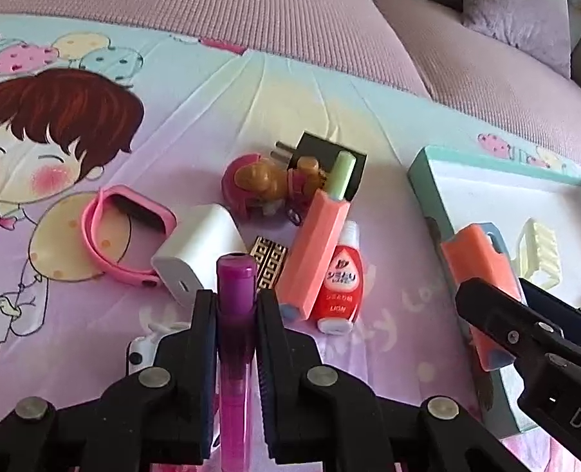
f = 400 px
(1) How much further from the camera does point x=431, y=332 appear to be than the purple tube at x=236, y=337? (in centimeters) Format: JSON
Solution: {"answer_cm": 14.1}
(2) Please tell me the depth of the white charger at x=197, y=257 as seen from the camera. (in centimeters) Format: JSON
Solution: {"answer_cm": 18.7}
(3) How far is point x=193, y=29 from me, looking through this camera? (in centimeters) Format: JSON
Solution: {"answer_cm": 40.1}
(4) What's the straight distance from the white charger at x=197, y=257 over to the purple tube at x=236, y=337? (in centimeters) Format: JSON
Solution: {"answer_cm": 8.8}
